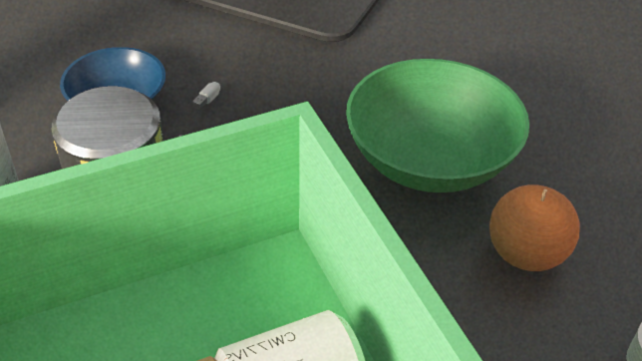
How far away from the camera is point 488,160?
27.65 inches

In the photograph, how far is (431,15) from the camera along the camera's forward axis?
867 millimetres

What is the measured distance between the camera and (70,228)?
55.4 cm

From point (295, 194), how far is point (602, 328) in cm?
23.7

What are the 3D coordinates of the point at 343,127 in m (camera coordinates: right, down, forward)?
(0.020, -0.047, 0.745)

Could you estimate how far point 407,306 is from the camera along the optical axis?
0.489 metres

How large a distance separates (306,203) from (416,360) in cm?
16.2

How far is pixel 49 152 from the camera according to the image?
28.15 inches

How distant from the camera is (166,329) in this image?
0.589 m

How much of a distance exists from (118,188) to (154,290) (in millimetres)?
98

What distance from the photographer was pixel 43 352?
57.3 centimetres

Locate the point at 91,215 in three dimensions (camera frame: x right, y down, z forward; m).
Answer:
(-0.151, 0.023, 0.555)

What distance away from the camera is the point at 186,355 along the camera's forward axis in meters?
0.575

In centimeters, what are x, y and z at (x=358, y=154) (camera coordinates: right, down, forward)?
(3.2, -2.2, 72.1)

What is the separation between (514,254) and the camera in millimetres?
609
